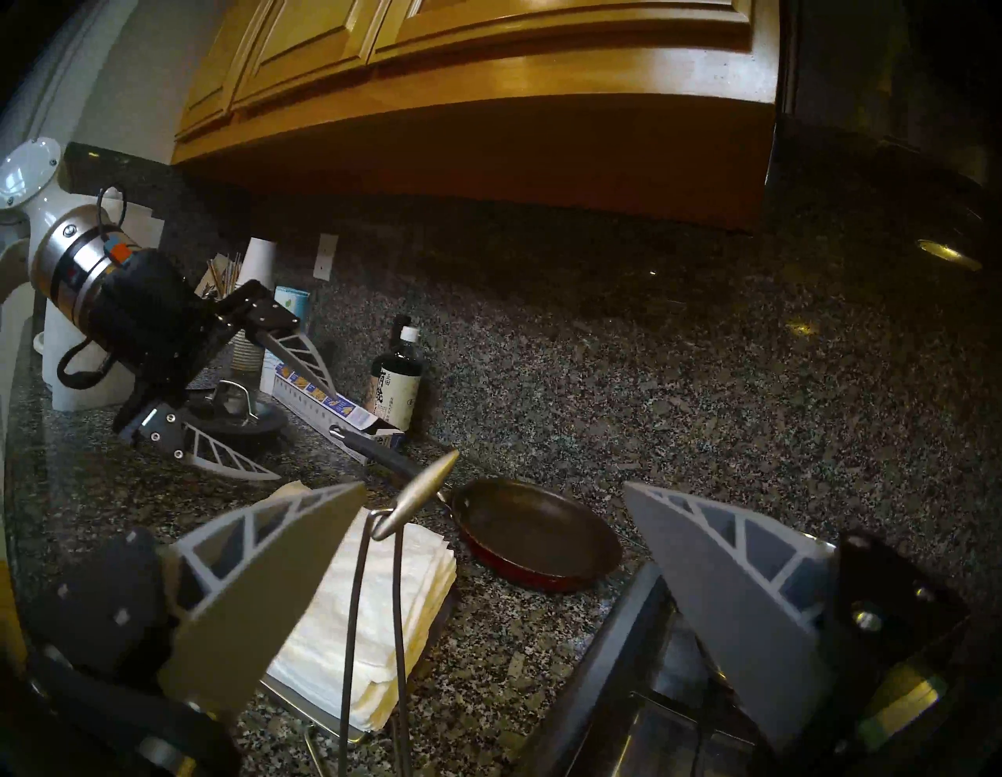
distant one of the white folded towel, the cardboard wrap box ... The cardboard wrap box
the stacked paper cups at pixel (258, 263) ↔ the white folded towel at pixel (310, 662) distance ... 32 inches
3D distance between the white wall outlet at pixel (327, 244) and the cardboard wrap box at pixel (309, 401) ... 18 inches
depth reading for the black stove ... 9 inches
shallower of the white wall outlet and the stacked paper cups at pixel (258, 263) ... The stacked paper cups
